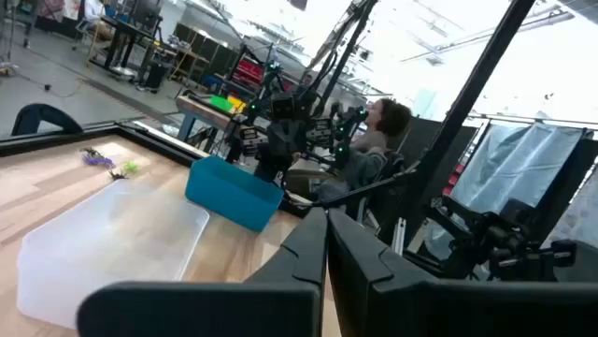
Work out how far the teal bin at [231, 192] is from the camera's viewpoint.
57.0 centimetres, roughly.
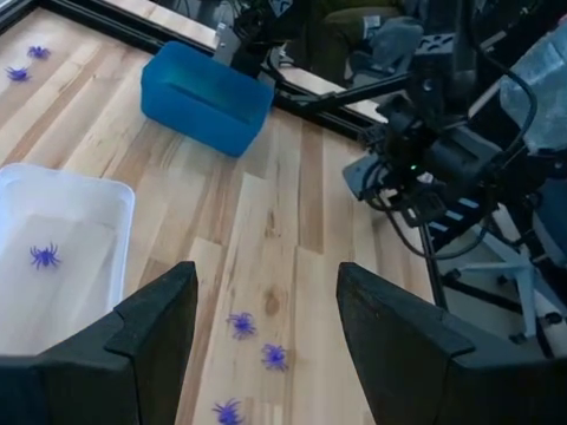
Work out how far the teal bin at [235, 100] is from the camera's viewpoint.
63.0 centimetres, roughly.
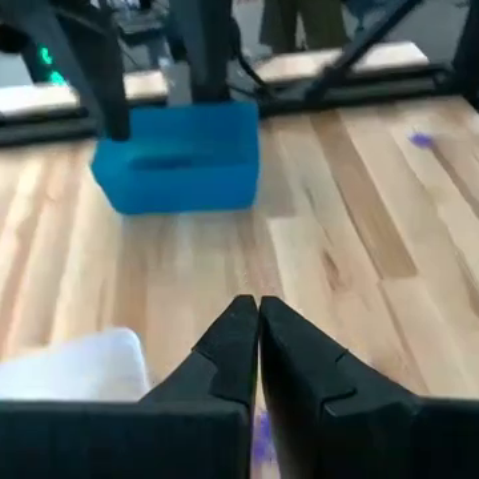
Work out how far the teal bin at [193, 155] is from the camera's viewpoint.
56.1 centimetres, roughly.
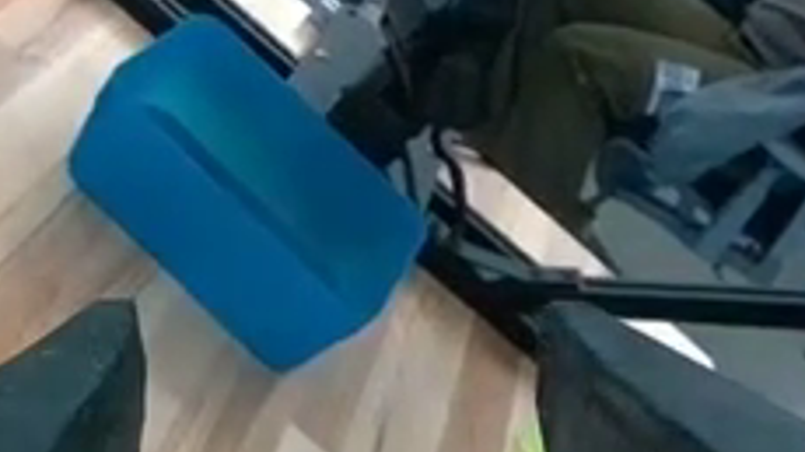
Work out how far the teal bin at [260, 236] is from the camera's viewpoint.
56.7 centimetres, roughly.
